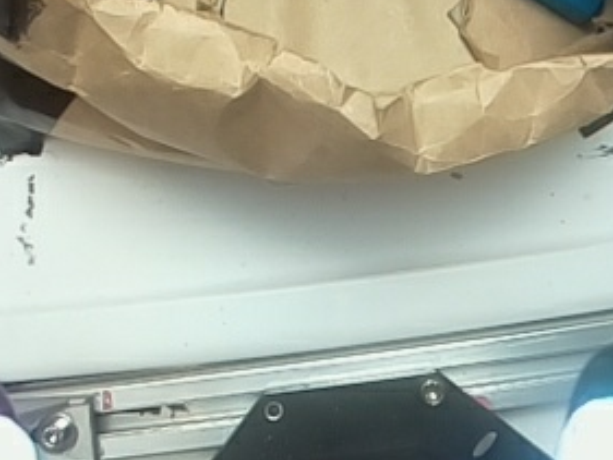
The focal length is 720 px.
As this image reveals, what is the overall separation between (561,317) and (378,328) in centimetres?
7.4

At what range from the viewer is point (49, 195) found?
0.291 metres

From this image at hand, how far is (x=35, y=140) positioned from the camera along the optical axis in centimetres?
28.8

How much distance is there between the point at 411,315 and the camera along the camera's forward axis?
0.964ft

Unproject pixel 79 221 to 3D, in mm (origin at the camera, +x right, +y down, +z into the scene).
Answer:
(-92, -3, 291)

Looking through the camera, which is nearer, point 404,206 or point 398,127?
point 398,127

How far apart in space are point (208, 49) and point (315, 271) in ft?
0.429

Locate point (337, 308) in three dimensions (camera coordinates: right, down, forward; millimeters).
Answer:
(12, 32, 293)

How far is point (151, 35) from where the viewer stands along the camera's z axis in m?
0.182

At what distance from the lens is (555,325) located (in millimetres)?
295

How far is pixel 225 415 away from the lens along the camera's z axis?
292mm

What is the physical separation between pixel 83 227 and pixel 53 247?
0.59 inches

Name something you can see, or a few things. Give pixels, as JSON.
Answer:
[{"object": "paper bag", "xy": [267, 94]}]

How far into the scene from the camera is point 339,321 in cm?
29.3

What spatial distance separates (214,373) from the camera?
11.54 inches

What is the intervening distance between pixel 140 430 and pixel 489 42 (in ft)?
0.695

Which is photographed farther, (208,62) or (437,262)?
(437,262)
